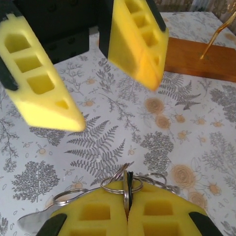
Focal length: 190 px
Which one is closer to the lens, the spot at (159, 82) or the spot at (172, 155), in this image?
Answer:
the spot at (159, 82)
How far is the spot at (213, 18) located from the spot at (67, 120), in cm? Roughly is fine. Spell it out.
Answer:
seventy-four centimetres
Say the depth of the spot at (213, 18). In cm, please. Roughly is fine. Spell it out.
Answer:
sixty-four centimetres
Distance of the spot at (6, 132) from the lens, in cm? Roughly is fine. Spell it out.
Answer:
thirty-two centimetres
